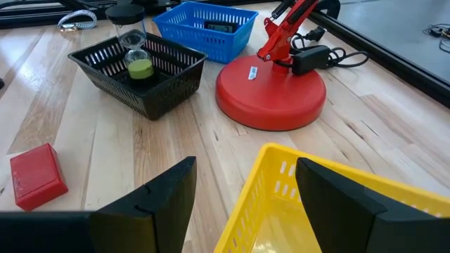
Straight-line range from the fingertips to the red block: 21 cm.
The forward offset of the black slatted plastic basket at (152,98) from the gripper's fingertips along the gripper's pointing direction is 15 cm.
